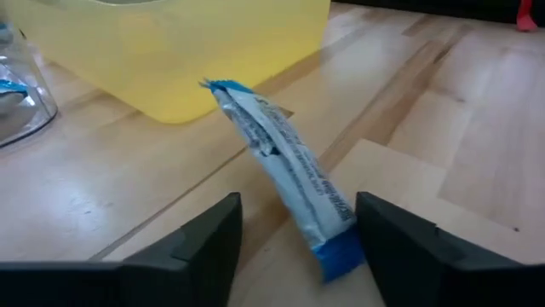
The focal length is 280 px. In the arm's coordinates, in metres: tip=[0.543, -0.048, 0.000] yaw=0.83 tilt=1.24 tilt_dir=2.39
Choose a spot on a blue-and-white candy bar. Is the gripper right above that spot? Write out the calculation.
Blue-and-white candy bar: at (286, 166)
Going straight down, the gripper lands at: (300, 204)
Offset right in the image ≈ -0.006 m
Offset up in the image ≈ -0.002 m
Image right, in the arm's axes = (cos(yaw), sin(yaw)) = (cos(0.83), sin(0.83)) = (0.675, 0.738)
Image up, in the arm's axes = (-sin(yaw), cos(yaw)) = (-0.738, 0.675)
Move = offset right × image right + offset up × image up = -0.006 × (0.675, 0.738) + (-0.002) × (-0.738, 0.675) = (-0.003, -0.006) m
Target = tip + move = (0.543, -0.048) + (-0.003, -0.006) = (0.540, -0.054) m
Distance to move = √((-0.003)² + (-0.006)²) = 0.007 m
Lined up (within 0.02 m)? 0.007 < 0.02, so yes
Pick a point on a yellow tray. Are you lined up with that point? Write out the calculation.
Yellow tray: at (170, 52)
Going straight down, the gripper lands at: (300, 204)
Offset right in the image ≈ -0.060 m
Offset up in the image ≈ 0.059 m
Image right, in the arm's axes = (cos(yaw), sin(yaw)) = (cos(0.83), sin(0.83)) = (0.675, 0.738)
Image up, in the arm's axes = (-sin(yaw), cos(yaw)) = (-0.738, 0.675)
Move = offset right × image right + offset up × image up = -0.060 × (0.675, 0.738) + 0.059 × (-0.738, 0.675) = (-0.084, -0.004) m
Target = tip + move = (0.543, -0.048) + (-0.084, -0.004) = (0.459, -0.052) m
Distance to move = √((-0.084)² + (-0.004)²) = 0.084 m
Lined up (within 0.02 m)? 0.084 ≥ 0.02, so no
